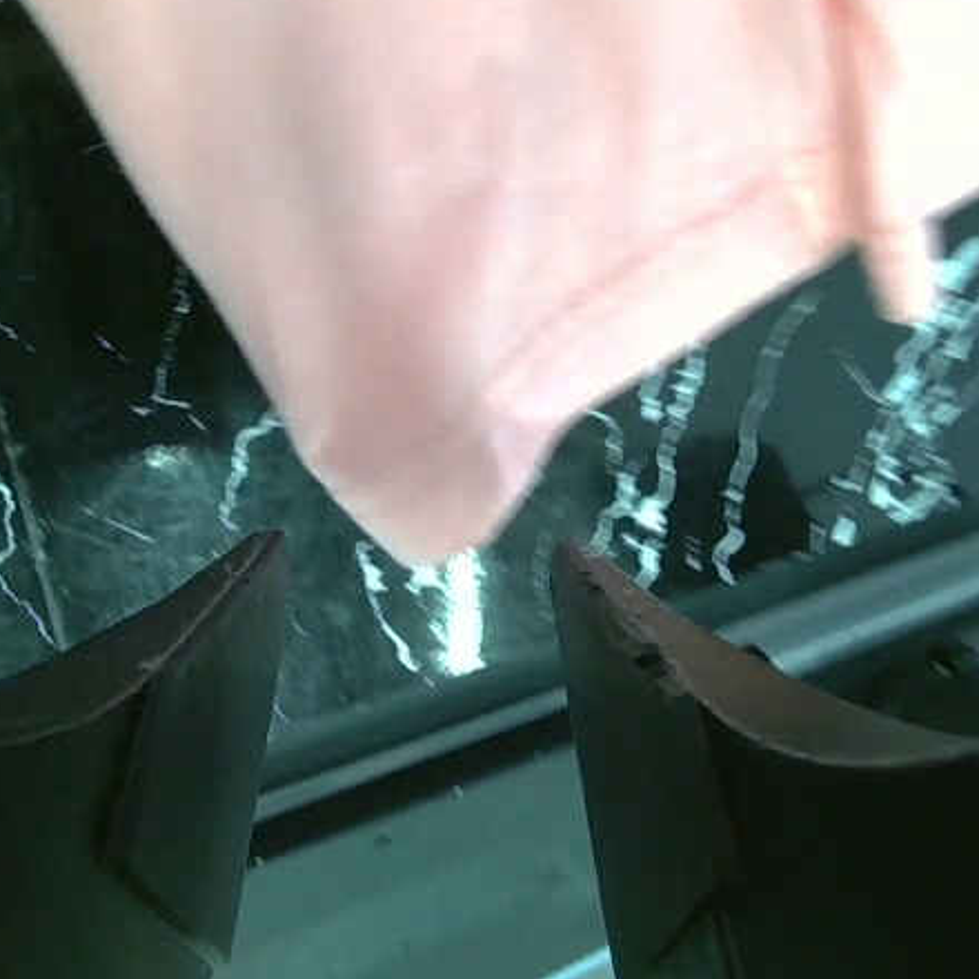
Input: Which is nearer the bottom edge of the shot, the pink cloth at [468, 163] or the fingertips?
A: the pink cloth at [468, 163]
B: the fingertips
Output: B
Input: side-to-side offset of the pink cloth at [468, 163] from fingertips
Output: Right: 0.8 centimeters.
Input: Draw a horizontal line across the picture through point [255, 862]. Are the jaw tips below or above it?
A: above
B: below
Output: A
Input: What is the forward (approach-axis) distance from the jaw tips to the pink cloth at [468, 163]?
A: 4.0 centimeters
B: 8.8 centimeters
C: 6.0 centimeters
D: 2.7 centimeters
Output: C
